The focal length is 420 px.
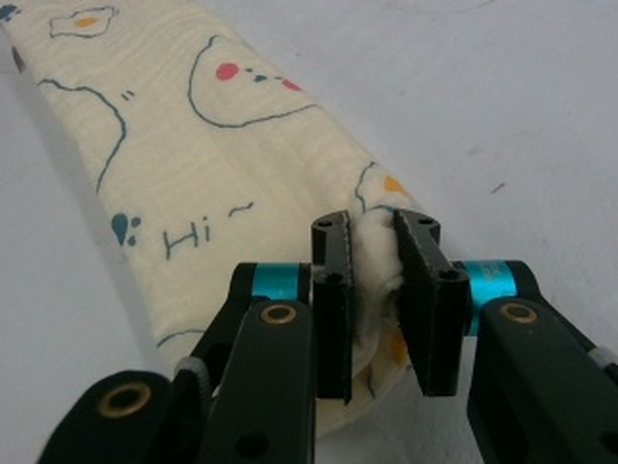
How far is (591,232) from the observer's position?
103mm

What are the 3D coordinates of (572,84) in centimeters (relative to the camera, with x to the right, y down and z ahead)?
(8.1, -4.5, 12.5)

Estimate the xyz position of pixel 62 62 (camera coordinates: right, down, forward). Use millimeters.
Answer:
(-103, -71, 179)

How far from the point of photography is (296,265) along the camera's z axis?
83 millimetres

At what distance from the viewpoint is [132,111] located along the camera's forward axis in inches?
6.10

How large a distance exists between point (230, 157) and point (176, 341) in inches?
2.12

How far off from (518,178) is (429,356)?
6.8 cm

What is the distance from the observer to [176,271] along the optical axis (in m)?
0.107

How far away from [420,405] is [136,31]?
0.595 ft

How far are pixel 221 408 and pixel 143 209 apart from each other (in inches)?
3.38

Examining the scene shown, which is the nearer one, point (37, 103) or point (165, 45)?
point (165, 45)

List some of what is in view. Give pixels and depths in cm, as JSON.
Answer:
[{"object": "cloth", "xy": [211, 145], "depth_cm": 13.1}]

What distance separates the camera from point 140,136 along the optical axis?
0.473ft

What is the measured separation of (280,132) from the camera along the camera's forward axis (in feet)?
0.394

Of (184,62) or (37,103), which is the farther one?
(37,103)

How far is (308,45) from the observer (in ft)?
0.554

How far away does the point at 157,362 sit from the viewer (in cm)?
10.7

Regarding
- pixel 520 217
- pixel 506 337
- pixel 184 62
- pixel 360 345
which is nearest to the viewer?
pixel 506 337
